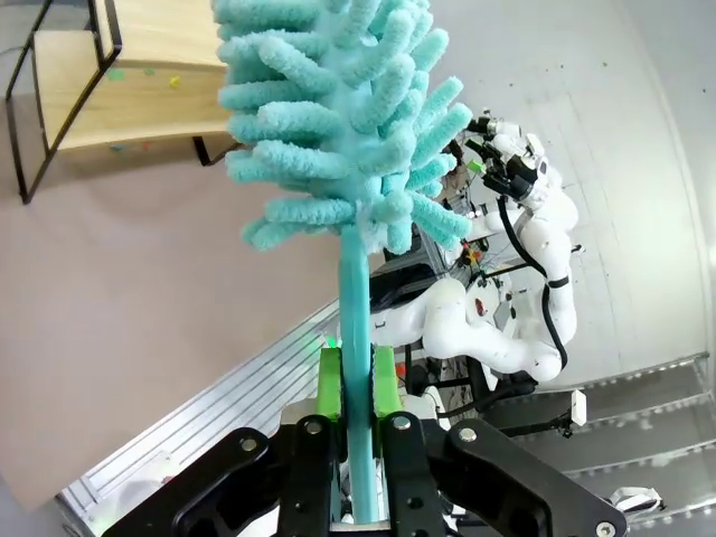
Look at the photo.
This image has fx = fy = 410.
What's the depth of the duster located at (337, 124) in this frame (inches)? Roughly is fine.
Looks like 5 inches.

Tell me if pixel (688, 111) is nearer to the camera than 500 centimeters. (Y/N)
Y

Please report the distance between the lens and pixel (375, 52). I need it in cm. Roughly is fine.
11 centimeters or so.

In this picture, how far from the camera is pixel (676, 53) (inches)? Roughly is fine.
Around 88 inches.

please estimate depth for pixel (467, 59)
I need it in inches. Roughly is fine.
Approximately 125 inches.

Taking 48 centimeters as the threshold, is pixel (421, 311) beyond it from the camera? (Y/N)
Y

